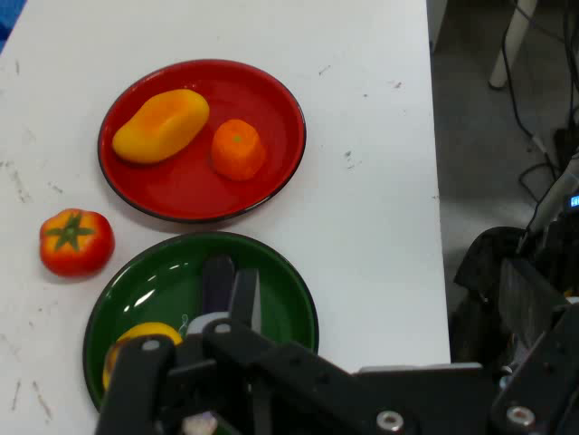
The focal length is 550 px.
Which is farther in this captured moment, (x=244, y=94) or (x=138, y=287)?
(x=244, y=94)

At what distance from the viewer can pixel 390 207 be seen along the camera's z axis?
2.028ft

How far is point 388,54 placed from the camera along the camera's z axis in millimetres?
749

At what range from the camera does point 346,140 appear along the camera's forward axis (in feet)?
2.195

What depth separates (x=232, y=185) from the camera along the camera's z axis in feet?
2.054

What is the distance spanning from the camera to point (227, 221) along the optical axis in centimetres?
60.6

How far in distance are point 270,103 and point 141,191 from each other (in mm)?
191

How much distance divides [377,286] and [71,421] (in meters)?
0.315

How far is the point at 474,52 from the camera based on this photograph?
1.787 metres

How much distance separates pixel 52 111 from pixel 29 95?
0.145ft

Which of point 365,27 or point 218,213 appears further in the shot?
point 365,27

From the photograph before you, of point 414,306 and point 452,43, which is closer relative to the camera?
point 414,306

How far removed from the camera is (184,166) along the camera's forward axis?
640 millimetres

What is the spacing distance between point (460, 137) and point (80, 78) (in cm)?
117.2

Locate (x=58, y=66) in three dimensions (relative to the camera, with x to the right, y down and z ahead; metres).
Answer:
(-0.308, -0.200, 0.734)

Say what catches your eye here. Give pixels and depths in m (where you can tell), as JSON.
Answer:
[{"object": "green plate", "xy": [280, 299], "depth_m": 0.543}, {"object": "black linkage", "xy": [270, 371]}, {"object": "pear", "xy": [148, 327], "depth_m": 0.511}]

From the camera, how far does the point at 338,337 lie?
1.762 ft

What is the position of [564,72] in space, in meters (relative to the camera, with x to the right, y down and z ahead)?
(0.856, -0.453, 1.726)
